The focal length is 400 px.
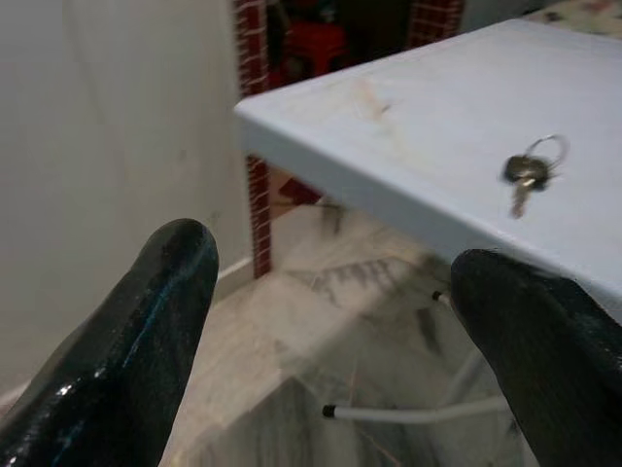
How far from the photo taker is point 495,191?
0.299 meters

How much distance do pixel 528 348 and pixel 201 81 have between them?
84.2cm

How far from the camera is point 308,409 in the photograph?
884mm

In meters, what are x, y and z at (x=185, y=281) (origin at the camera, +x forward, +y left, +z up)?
(0.078, 0.025, -0.010)

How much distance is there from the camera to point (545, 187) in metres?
0.307

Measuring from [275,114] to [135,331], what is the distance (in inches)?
14.09

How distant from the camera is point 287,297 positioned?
1128mm

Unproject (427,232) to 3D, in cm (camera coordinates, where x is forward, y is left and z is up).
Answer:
(29.4, -8.3, -0.1)

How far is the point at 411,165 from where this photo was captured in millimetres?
324

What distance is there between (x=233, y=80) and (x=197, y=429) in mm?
751

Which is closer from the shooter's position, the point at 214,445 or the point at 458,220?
the point at 458,220

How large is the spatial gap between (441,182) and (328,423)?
72.3 centimetres

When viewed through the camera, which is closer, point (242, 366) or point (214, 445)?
point (214, 445)

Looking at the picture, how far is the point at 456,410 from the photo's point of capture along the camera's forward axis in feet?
2.330

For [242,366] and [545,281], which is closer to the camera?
[545,281]

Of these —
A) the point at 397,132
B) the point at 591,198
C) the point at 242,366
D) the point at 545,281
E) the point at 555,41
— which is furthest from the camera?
the point at 242,366

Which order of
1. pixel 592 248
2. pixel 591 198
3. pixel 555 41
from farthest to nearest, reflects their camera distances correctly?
pixel 555 41
pixel 591 198
pixel 592 248

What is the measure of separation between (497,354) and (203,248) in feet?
0.227

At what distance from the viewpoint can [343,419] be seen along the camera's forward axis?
2.851 ft

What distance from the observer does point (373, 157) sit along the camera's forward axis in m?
0.333

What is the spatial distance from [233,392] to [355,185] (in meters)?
0.741

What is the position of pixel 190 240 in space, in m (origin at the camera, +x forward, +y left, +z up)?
(0.088, 0.028, -0.002)

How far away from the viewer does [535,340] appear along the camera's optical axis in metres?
0.072
